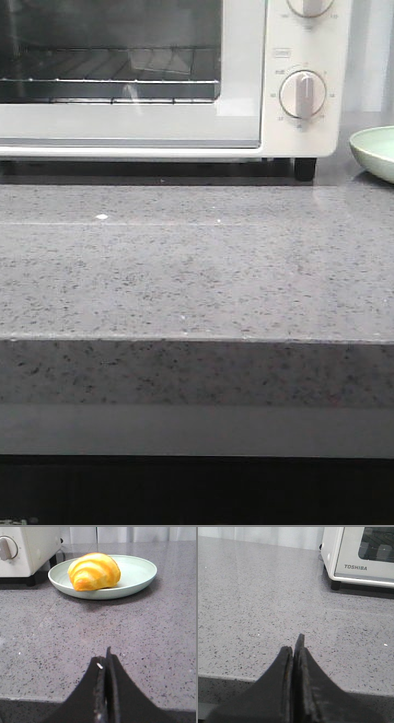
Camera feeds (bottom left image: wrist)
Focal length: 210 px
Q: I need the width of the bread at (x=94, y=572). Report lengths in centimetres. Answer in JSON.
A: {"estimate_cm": 7.8}
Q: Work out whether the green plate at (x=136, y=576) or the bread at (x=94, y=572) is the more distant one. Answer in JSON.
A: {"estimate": "green plate"}
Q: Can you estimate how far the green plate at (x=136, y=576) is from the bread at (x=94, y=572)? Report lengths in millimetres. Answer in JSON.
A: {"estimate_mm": 136}
